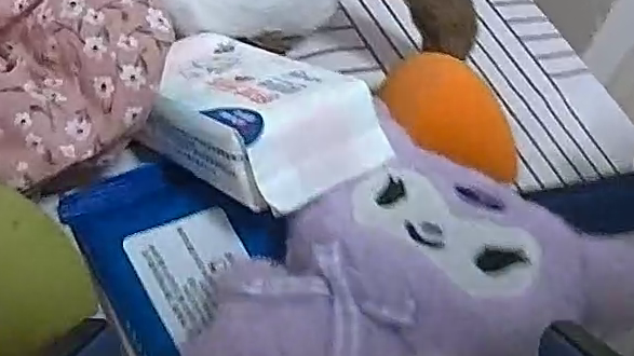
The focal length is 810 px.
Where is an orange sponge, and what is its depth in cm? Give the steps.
Position in the image: (447, 114)
Edge pixels: (385, 79), (514, 136)
Apparent size = sqrt((514 - 385)^2 + (136 - 79)^2) = 141 px
True size ≈ 4.6 cm
Depth = focal length * true size / apparent size = 810 * 4.6 / 141 = 26.4 cm
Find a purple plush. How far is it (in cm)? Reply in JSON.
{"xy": [400, 320], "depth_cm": 16.6}
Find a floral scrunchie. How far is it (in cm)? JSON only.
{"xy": [10, 51], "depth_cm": 20.1}
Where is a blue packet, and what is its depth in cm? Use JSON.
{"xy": [163, 255], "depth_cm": 20.5}
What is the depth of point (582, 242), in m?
0.189
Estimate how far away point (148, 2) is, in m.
0.198
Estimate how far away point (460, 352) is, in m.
0.165
